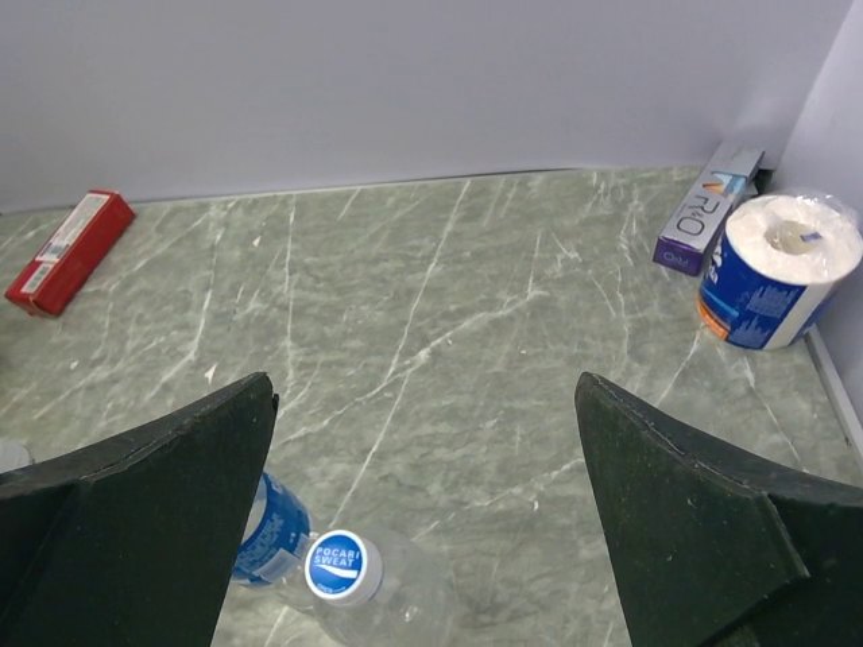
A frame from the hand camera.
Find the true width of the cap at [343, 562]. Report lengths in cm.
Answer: 3.4 cm.
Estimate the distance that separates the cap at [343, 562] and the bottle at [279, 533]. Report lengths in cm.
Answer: 11.0 cm.
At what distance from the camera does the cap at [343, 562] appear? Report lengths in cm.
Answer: 23.4 cm.
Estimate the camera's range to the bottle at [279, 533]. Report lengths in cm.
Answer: 32.6 cm.
